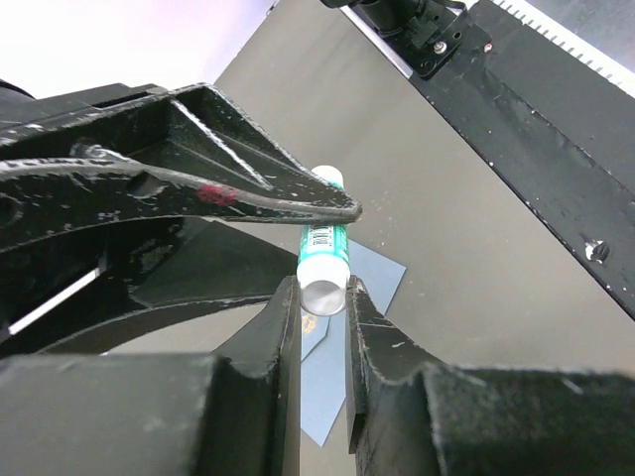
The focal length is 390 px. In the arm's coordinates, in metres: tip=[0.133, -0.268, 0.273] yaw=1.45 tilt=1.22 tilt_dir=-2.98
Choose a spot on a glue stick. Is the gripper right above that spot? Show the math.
Glue stick: at (322, 260)
Spot straight below the gripper: (504, 317)
Error right in the picture ~ 0.011 m (measured in the arm's xy plane; from this camera angle, the point appears left of the landing spot)
Error up in the picture ~ 0.007 m
Picture right, in the arm's axes = (cos(yaw), sin(yaw)) = (cos(1.45), sin(1.45)) = (0.121, 0.993)
Picture up, in the arm's axes = (-sin(yaw), cos(yaw)) = (-0.993, 0.121)
Move = error right * picture right + error up * picture up = 0.011 * (0.121, 0.993) + 0.007 * (-0.993, 0.121) = (-0.006, 0.012) m
Target = tip + move = (0.133, -0.268) + (-0.006, 0.012) = (0.127, -0.256) m
Length of the move = sqrt((-0.006)**2 + 0.012**2) = 0.013 m
Lined up (within 0.02 m)? 0.013 < 0.02, so yes
